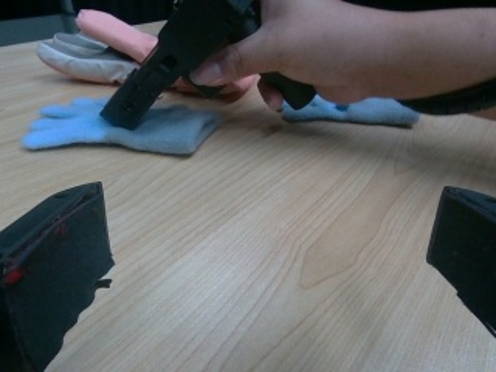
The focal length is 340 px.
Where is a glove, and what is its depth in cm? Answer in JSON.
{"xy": [118, 129], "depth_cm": 24.1}
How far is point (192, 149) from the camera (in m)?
0.236
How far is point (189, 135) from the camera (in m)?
0.238
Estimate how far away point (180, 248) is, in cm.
16.8
